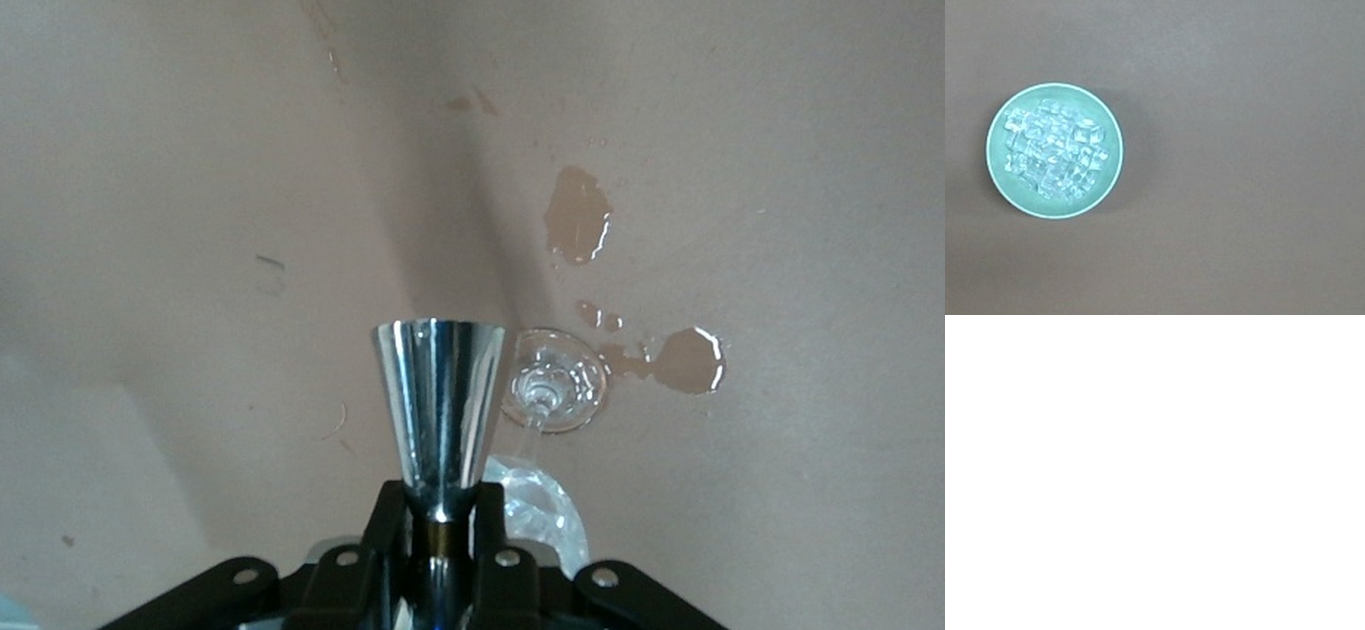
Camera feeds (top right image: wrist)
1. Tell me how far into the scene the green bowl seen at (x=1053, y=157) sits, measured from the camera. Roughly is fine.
It's 570 millimeters away.
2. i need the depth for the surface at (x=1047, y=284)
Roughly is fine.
It's 609 millimeters away.
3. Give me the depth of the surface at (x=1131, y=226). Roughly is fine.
Somewhere near 615 millimeters.
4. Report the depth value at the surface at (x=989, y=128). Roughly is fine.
Estimated at 581 millimeters.
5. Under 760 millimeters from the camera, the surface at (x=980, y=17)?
yep
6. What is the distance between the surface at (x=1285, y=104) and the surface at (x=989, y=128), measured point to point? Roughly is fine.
About 318 millimeters apart.
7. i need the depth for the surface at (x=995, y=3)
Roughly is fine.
Approximately 568 millimeters.
